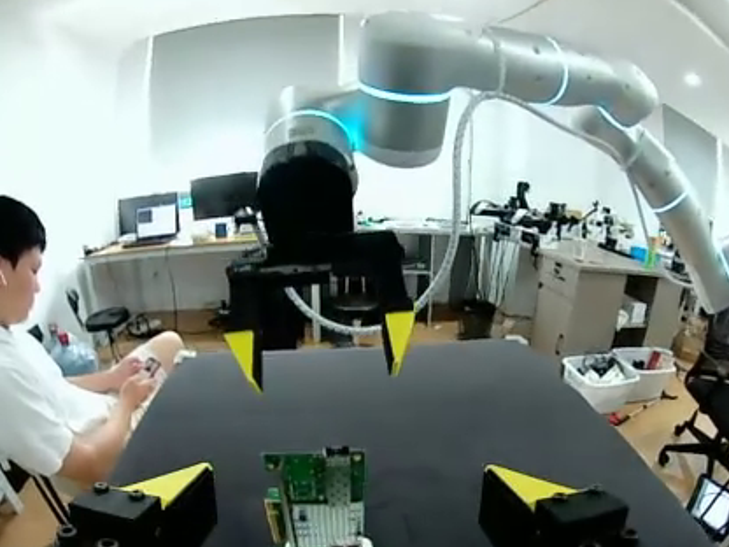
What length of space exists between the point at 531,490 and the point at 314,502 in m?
0.181

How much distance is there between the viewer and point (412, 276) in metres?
2.870

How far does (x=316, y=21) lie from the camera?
8.449ft

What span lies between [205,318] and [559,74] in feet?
10.106

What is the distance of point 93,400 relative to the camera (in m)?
0.765

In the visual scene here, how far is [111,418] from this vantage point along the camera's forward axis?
74.6 cm

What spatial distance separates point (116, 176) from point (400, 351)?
3.391 meters

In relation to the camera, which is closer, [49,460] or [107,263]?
[49,460]

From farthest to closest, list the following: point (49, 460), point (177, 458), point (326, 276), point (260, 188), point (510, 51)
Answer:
point (49, 460), point (177, 458), point (510, 51), point (326, 276), point (260, 188)

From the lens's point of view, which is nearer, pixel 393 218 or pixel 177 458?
pixel 177 458

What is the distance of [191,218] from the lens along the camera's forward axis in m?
2.822

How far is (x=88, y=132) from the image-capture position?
217.9 cm

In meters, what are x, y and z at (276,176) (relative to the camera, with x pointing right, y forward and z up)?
(-0.059, 0.244, 0.068)

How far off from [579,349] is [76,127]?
3738mm

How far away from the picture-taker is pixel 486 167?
10.058 feet

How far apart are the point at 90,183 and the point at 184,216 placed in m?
0.896

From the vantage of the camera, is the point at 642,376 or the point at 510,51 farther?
the point at 642,376

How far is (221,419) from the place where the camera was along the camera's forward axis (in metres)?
0.452

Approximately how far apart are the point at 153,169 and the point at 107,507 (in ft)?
11.054

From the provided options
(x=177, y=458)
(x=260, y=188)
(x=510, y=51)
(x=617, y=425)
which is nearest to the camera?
(x=260, y=188)

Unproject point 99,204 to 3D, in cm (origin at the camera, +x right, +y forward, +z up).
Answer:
(-213.3, 241.9, 66.7)

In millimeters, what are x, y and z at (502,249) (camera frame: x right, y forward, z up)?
(1024, 2631, 202)

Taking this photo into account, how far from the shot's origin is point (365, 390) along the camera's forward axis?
543 mm
